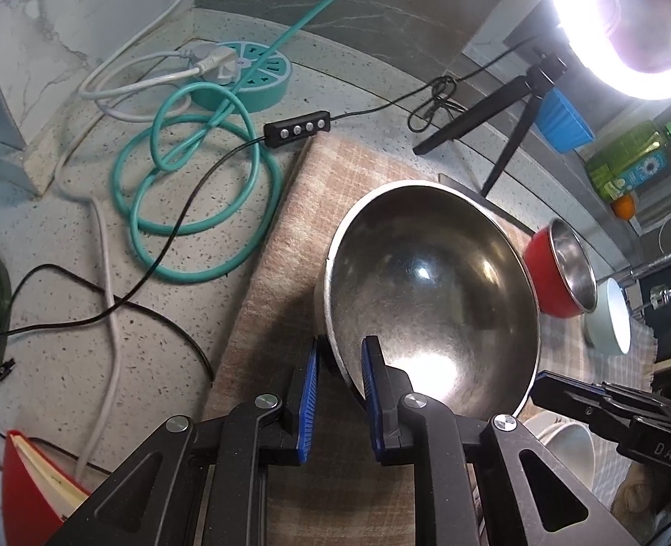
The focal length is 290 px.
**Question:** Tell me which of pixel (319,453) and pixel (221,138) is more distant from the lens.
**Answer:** That's pixel (221,138).

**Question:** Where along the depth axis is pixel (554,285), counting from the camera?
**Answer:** The camera is 22.2 cm from pixel (554,285).

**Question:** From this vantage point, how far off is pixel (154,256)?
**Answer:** It's about 18.7 cm away.

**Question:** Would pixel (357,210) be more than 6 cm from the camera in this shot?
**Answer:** Yes.

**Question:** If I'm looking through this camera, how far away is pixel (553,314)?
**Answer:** Approximately 24.4 cm.

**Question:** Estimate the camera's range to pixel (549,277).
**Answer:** It's roughly 22.5 cm from the lens.

